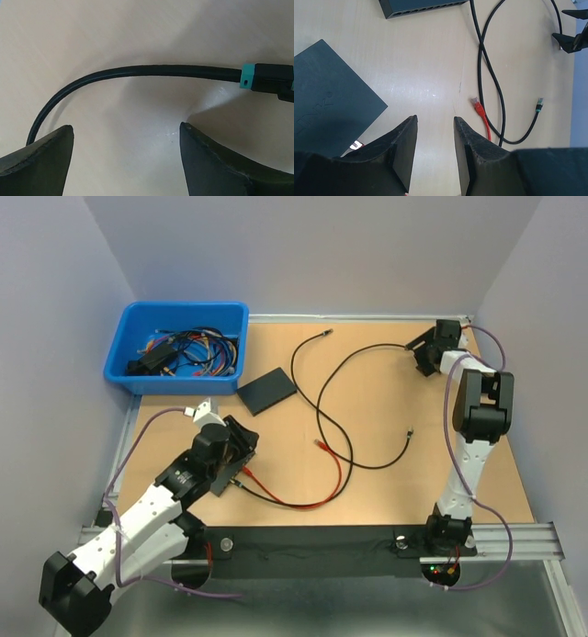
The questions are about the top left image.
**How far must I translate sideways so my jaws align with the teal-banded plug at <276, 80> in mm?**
right 71

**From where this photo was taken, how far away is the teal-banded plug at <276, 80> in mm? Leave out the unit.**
110

